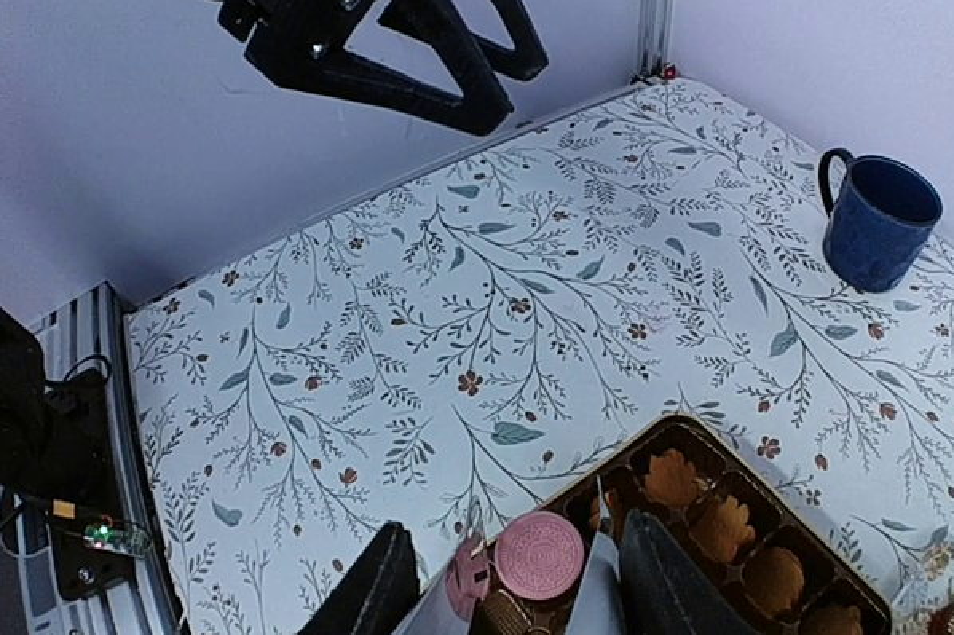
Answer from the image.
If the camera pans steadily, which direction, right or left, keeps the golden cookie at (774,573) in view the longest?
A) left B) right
B)
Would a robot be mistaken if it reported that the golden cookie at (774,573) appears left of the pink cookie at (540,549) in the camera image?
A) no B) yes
B)
